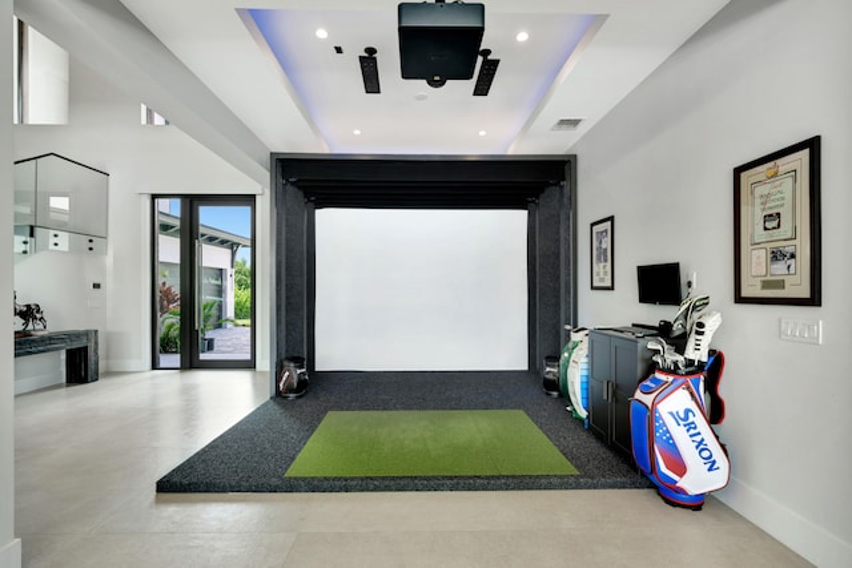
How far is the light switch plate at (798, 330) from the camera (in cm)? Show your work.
Edges: (779, 330), (822, 332)
Real span ≈ 22.5 cm
Span in the image = √((822 − 779)² + (332 − 330)²) = 43 px
Focal length ≈ 410 px
Depth = focal length × real span ÷ span in the image = 410 × 22.5 ÷ 43 = 214.5 cm
